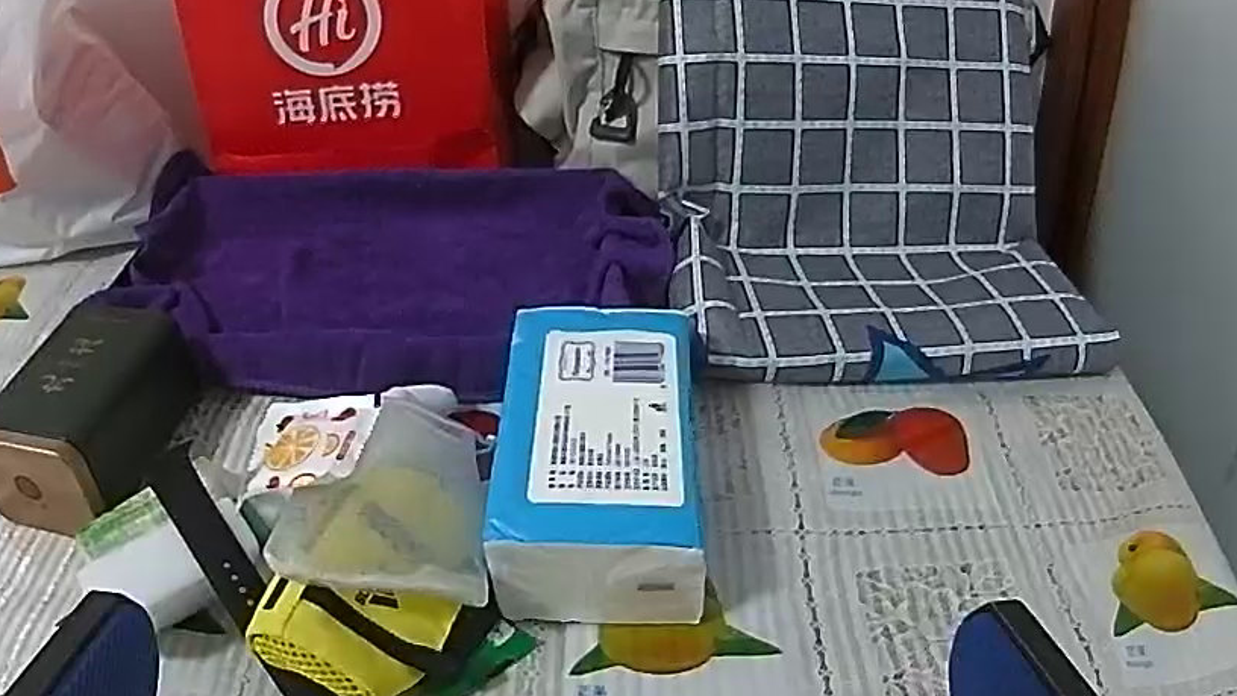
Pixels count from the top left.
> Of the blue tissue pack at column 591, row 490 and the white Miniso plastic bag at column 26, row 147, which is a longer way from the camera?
The white Miniso plastic bag is the farther one.
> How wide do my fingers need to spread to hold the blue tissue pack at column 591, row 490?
Just about 8.6 cm.
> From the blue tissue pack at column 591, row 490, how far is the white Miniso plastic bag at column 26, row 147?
Around 47.9 cm, point to point.
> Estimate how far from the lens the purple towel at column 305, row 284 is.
Somewhere near 61.1 cm.
